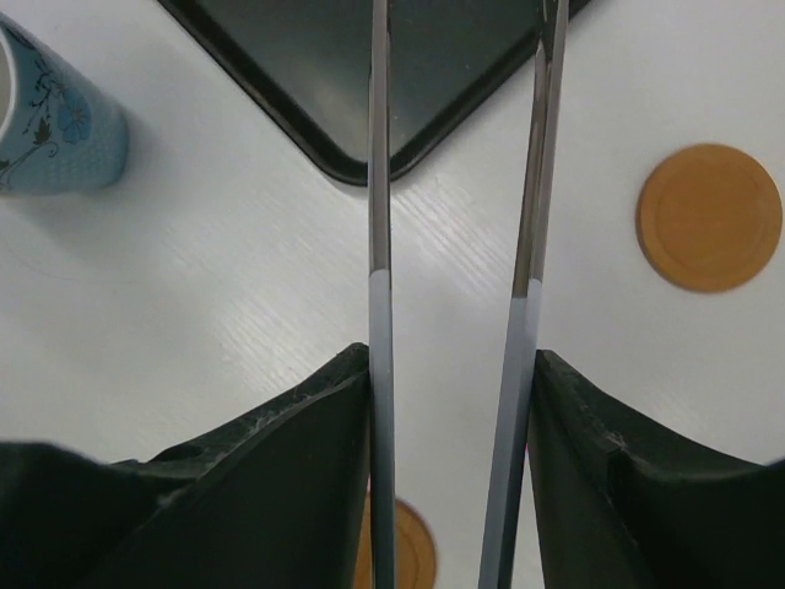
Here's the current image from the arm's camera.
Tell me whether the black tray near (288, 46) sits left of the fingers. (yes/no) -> yes
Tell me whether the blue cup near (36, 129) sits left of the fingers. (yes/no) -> yes
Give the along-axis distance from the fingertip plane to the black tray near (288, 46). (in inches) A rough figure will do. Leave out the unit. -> 9
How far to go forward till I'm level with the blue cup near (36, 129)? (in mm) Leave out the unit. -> 107
